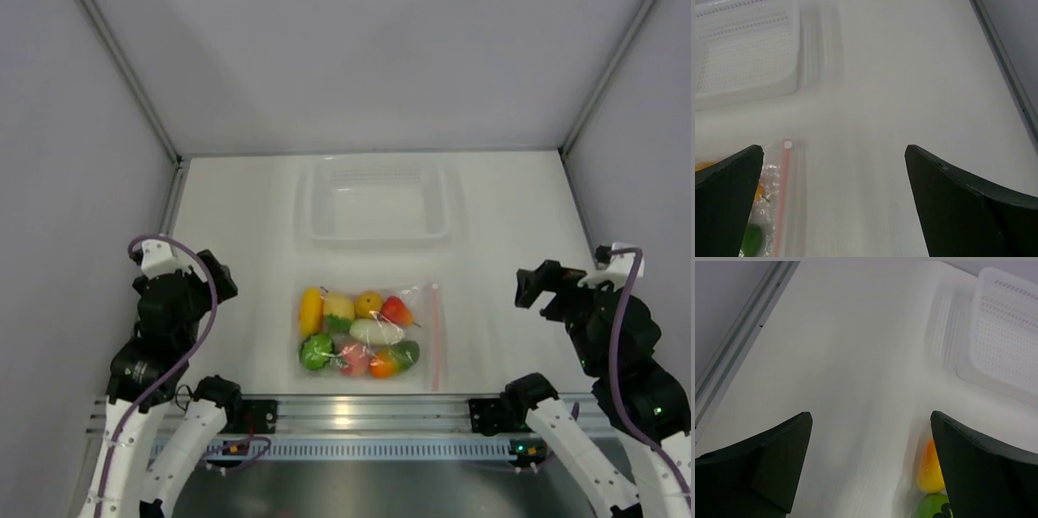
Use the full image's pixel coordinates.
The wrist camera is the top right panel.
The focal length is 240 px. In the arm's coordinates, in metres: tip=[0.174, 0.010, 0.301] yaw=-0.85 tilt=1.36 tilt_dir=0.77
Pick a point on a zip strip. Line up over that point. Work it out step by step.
Zip strip: at (782, 198)
Spot straight below the gripper: (872, 208)
Gap right in the picture ≈ -0.161 m
Gap up in the picture ≈ 0.021 m
Picture right, in the arm's axes = (cos(yaw), sin(yaw)) = (cos(-0.85), sin(-0.85)) = (0.660, -0.751)
Picture up, in the arm's axes = (-sin(yaw), cos(yaw)) = (0.751, 0.660)
Move = gap right × picture right + gap up × picture up = -0.161 × (0.660, -0.751) + 0.021 × (0.751, 0.660) = (-0.090, 0.135) m
Goal = tip + move = (0.174, 0.010) + (-0.090, 0.135) = (0.084, 0.145) m
Distance to move = √((-0.090)² + 0.135²) = 0.162 m
Already lined up (within 0.02 m)? 0.162 ≥ 0.02, so no
